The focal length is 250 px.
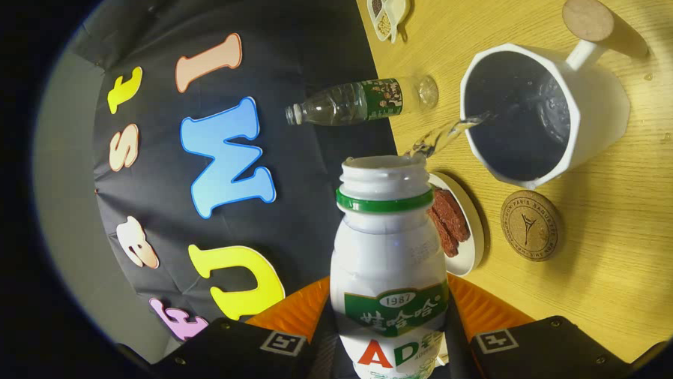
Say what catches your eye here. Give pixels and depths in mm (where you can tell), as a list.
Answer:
- wooden bench (657, 228)
- white cup (545, 116): 120 mm
- white bottle (387, 272): 92 mm

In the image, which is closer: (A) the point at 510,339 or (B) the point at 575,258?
(A) the point at 510,339

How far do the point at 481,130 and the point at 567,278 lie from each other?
0.721 feet

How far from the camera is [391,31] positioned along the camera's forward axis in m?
0.368

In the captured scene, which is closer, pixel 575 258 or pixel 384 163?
pixel 384 163

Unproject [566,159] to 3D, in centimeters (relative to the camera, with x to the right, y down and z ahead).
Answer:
(9.0, -1.3, 6.6)

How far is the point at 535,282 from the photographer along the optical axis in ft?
0.692

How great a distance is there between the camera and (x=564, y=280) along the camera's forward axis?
16.0cm

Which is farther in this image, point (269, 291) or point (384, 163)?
point (269, 291)

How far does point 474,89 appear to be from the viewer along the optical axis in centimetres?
11.4

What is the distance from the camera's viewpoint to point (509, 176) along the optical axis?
9.8 cm

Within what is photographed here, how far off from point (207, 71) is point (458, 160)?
0.836m

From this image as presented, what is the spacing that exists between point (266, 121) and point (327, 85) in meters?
0.215

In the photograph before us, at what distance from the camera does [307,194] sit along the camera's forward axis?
686mm

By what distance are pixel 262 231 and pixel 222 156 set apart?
0.927 ft

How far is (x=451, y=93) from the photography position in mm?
290

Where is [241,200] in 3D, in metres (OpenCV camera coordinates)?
(-0.286, 0.038, 0.700)

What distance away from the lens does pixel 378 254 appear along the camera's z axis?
94mm
